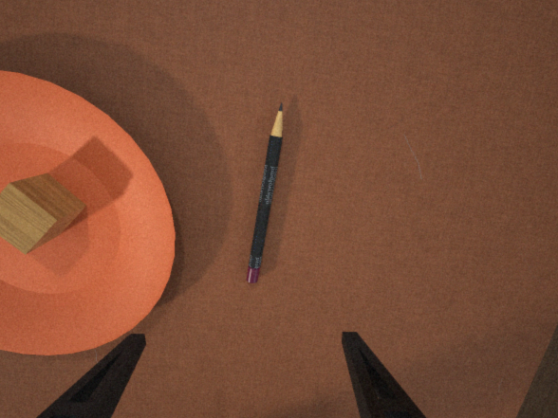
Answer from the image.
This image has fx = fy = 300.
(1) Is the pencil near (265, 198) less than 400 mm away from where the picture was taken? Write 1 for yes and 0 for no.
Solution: 1
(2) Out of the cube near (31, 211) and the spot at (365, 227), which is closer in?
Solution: The cube near (31, 211).
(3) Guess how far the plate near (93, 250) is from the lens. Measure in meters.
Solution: 0.210 m.
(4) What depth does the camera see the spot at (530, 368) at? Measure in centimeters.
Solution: 26.6 cm.
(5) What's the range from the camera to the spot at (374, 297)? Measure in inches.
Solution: 9.3 in.
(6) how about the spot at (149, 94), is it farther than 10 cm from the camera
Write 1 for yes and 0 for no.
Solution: 1
